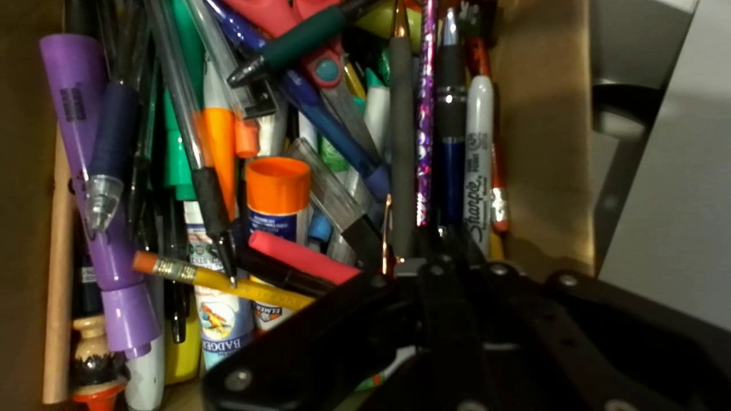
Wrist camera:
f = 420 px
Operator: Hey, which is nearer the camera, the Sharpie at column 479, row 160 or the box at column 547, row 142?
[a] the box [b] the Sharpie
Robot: [a] the box
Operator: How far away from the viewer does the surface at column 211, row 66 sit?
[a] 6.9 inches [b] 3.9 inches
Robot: [a] 6.9 inches
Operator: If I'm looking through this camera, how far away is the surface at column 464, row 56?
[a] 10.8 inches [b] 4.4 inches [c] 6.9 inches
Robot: [c] 6.9 inches
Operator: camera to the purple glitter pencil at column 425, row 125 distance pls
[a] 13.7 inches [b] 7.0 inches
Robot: [b] 7.0 inches
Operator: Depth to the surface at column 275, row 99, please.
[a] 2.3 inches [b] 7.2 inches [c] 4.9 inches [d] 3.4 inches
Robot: [b] 7.2 inches
